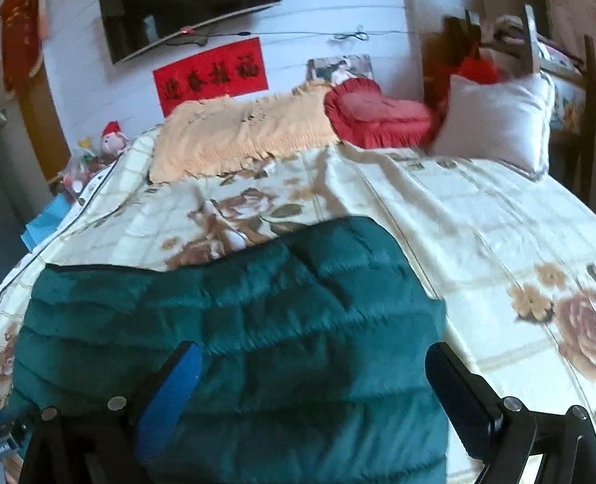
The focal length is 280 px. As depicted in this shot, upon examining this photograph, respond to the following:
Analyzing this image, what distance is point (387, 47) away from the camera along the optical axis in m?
0.89

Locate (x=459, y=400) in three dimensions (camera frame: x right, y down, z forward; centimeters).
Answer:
(5.3, 5.1, 6.9)

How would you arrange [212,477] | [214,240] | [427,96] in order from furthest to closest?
1. [427,96]
2. [214,240]
3. [212,477]

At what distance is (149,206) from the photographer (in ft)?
2.00

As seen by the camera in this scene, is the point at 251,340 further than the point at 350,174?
No

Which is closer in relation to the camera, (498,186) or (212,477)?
(212,477)

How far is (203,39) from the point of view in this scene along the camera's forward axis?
889mm

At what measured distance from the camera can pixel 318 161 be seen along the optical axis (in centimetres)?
76.3

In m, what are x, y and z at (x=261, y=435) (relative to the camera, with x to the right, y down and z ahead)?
(-0.021, 0.104, 0.124)

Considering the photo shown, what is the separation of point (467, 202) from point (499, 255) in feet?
0.44

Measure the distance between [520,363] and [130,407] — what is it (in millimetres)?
284

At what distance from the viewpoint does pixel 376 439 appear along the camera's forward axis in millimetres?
112

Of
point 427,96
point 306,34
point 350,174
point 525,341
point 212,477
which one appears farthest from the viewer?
point 427,96

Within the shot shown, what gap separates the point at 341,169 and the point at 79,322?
51.1 cm

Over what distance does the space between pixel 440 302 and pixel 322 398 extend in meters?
0.13

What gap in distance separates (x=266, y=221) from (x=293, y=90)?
0.84 m

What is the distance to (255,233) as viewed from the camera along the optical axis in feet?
1.36

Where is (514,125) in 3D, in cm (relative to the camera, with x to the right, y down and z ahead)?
(52.2, -30.3, 48.7)

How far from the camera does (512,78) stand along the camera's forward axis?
0.59m

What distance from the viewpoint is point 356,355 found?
0.15 m

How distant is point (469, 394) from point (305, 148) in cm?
83.4

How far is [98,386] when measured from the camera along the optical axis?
13.9 centimetres

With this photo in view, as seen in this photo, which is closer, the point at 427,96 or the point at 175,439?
the point at 175,439
